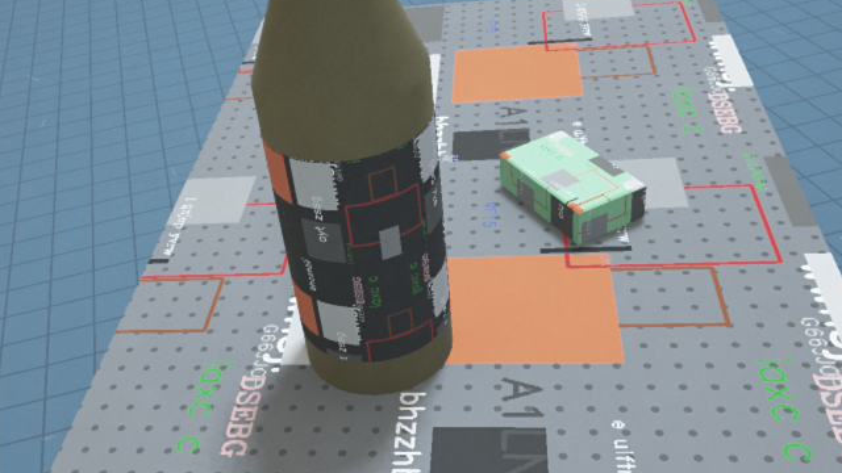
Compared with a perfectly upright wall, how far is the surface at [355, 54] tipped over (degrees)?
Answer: 22
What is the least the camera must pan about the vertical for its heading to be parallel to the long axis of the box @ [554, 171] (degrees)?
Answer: 26
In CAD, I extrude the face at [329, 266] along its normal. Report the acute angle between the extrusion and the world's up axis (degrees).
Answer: 90
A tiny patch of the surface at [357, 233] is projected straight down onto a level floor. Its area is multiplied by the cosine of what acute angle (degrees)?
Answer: 90
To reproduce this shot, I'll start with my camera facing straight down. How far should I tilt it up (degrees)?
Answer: 54
